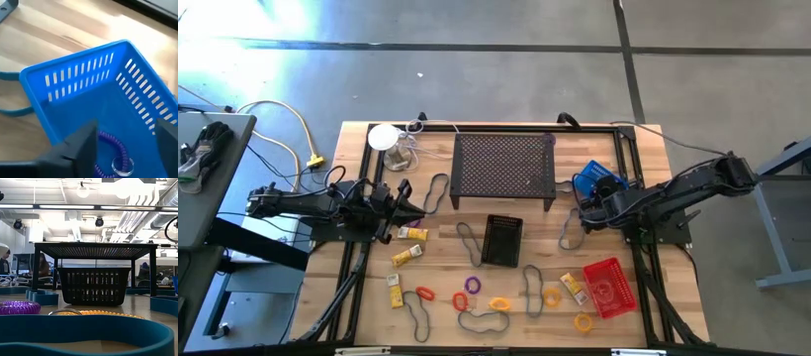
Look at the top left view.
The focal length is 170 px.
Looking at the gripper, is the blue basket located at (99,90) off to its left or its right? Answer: left
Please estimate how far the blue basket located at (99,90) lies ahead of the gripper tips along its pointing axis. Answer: about 9.9 centimeters
